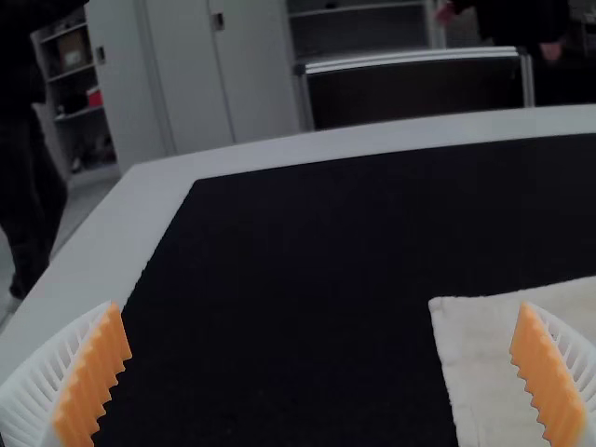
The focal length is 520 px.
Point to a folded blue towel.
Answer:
I can't tell, because I don't see any folded blue towel.
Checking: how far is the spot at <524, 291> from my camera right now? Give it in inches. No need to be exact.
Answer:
18 in
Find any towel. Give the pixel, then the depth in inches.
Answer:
<485, 362>, 15 in
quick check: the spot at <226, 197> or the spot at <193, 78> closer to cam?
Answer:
the spot at <226, 197>
